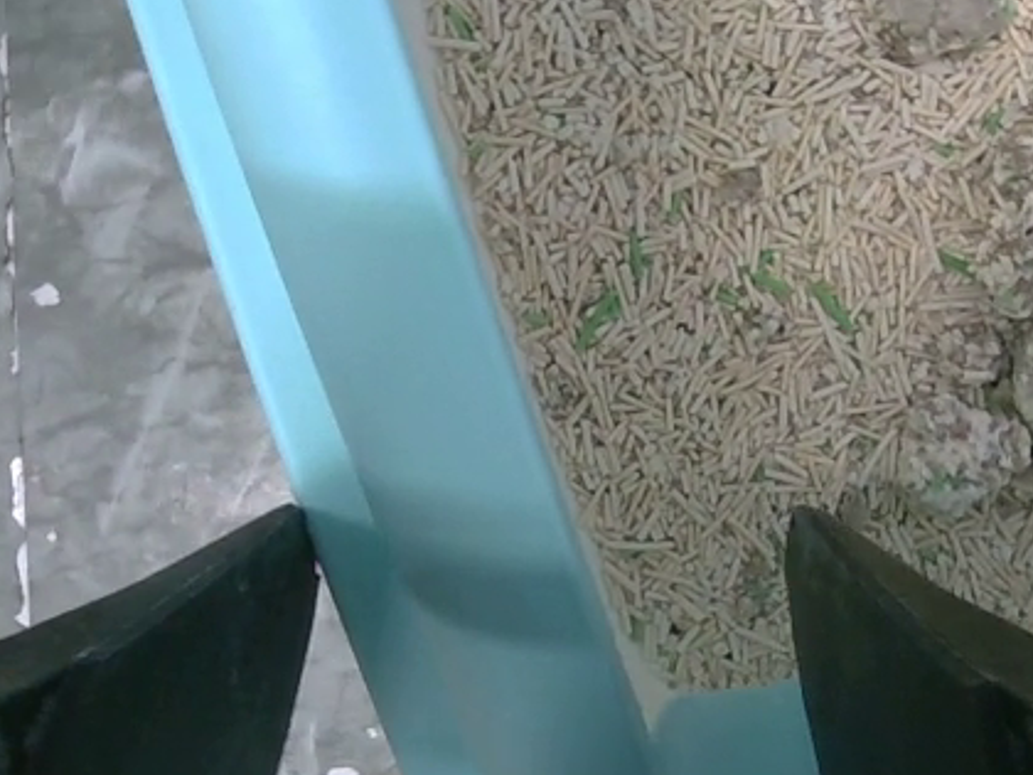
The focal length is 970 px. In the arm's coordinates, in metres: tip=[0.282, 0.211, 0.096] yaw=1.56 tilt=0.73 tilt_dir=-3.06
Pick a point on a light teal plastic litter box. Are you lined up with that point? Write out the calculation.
Light teal plastic litter box: at (421, 461)
Spot straight below the gripper: (551, 529)
Error right in the image ≈ -0.010 m
Error up in the image ≈ 0.019 m
Image right, in the arm's axes = (cos(yaw), sin(yaw)) = (cos(1.56), sin(1.56)) = (0.011, 1.000)
Image up, in the arm's axes = (-sin(yaw), cos(yaw)) = (-1.000, 0.011)
Move = error right × image right + error up × image up = -0.010 × (0.011, 1.000) + 0.019 × (-1.000, 0.011) = (-0.019, -0.010) m
Goal = tip + move = (0.282, 0.211) + (-0.019, -0.010) = (0.263, 0.201) m
Distance to move = √((-0.019)² + (-0.010)²) = 0.021 m
Lined up (within 0.02 m)? 0.021 ≥ 0.02, so no
